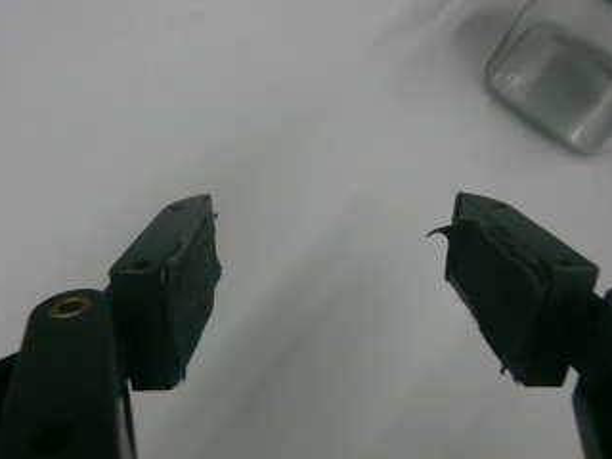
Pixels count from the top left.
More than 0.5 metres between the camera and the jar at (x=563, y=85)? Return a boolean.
false
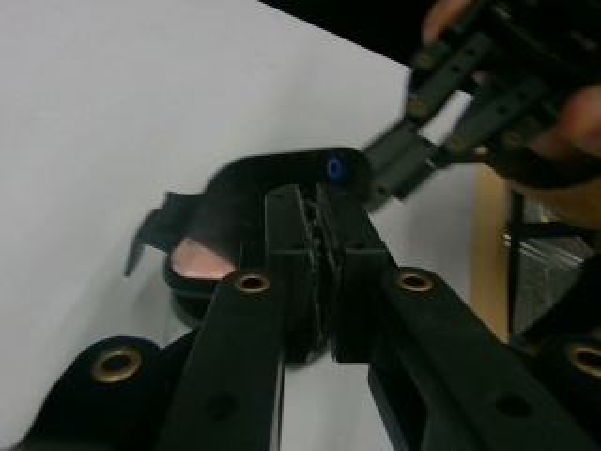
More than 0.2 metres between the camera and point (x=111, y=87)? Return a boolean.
true
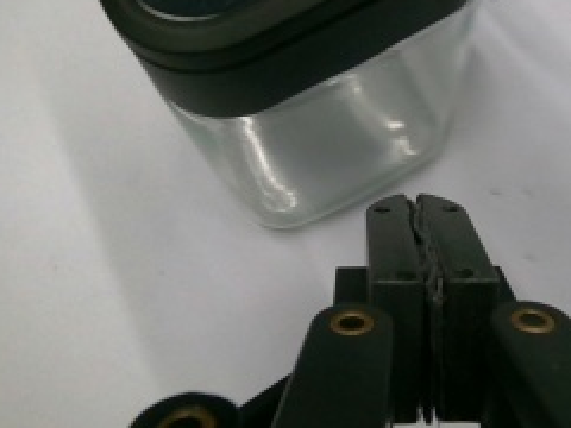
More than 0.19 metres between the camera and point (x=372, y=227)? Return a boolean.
false
